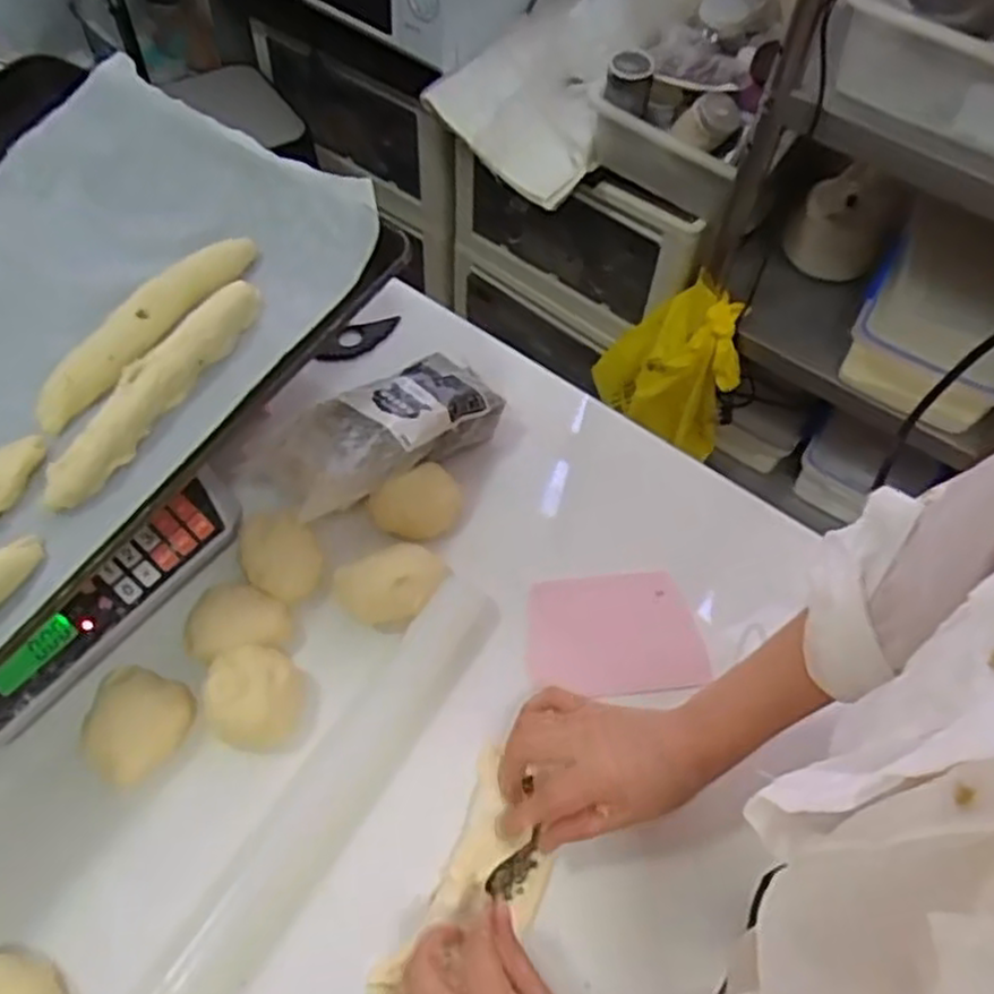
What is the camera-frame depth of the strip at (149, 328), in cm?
58.1
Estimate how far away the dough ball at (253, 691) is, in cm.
53.9
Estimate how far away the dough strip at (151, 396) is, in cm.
54.9
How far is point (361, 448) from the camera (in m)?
0.598
